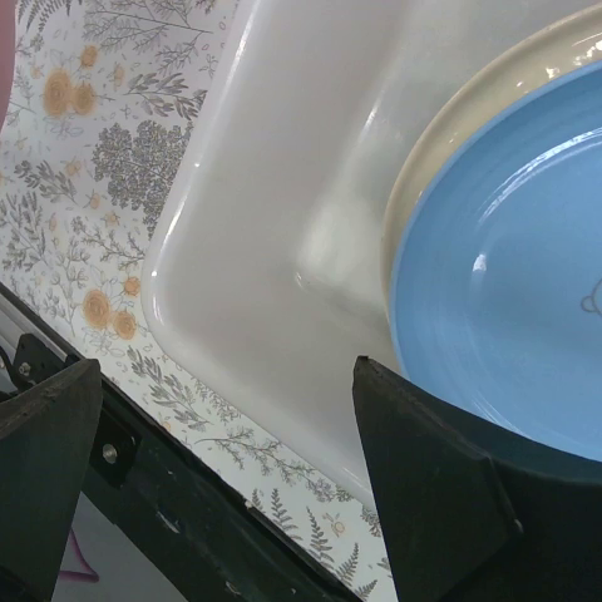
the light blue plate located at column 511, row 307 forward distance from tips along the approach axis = 65 mm
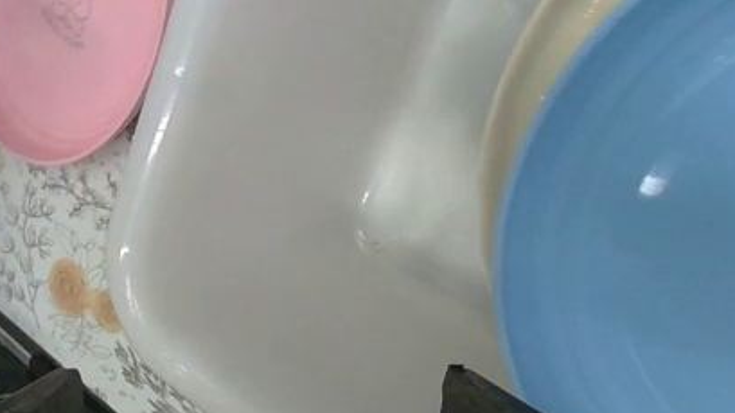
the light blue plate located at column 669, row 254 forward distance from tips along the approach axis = 56 mm
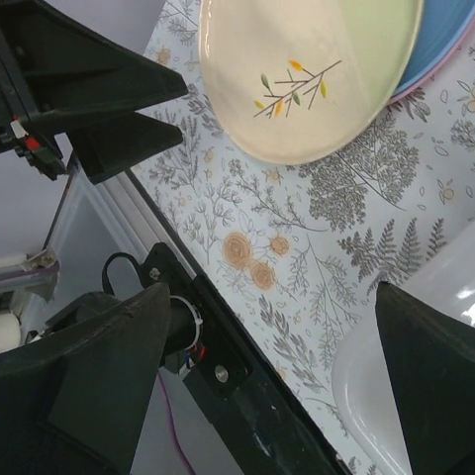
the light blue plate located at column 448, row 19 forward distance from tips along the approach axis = 197 mm
